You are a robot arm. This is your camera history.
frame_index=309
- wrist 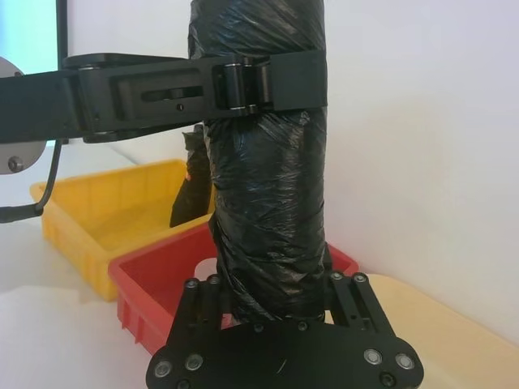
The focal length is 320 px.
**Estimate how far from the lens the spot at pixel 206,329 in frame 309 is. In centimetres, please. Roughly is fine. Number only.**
12

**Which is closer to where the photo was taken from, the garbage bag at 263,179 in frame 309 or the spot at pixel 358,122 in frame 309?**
garbage bag at 263,179 in frame 309

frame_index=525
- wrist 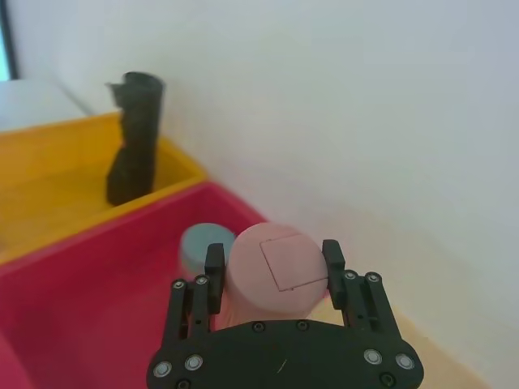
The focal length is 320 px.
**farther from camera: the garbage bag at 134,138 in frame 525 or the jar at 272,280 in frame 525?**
garbage bag

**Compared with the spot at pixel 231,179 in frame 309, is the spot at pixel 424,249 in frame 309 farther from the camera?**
Yes.

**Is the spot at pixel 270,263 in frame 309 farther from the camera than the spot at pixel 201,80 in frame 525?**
No.

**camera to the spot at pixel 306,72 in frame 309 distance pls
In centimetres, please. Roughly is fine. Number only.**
11

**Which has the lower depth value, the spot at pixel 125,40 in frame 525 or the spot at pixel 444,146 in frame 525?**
spot at pixel 444,146 in frame 525

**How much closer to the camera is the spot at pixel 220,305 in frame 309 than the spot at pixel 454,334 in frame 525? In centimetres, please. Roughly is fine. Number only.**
12

